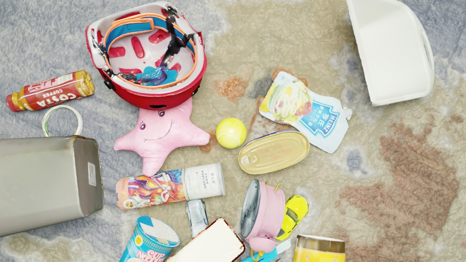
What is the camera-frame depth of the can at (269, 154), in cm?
69.5
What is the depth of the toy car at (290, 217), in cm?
70.1
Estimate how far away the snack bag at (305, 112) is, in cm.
71.8
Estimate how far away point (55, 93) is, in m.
0.696
